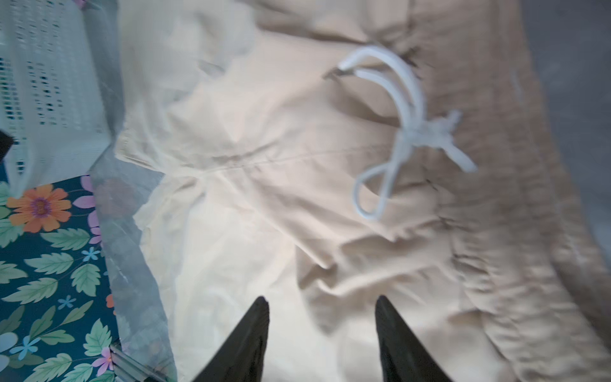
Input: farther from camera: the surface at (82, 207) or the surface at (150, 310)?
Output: The surface at (82, 207)
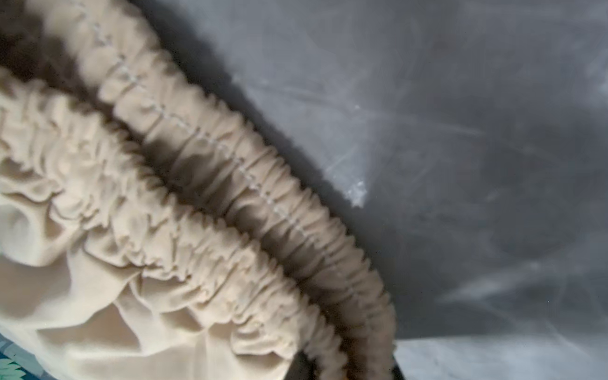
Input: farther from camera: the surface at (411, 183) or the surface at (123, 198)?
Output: The surface at (123, 198)
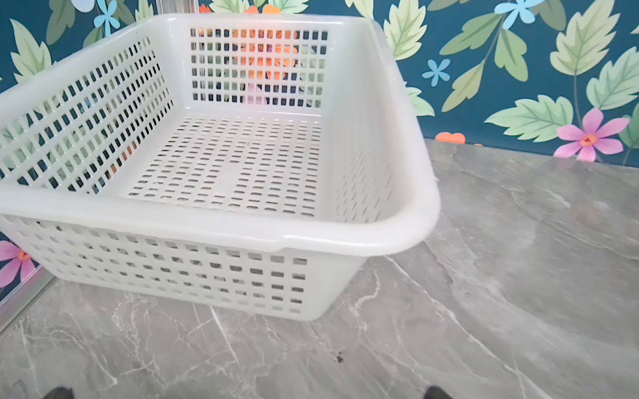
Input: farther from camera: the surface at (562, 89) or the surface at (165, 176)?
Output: The surface at (562, 89)
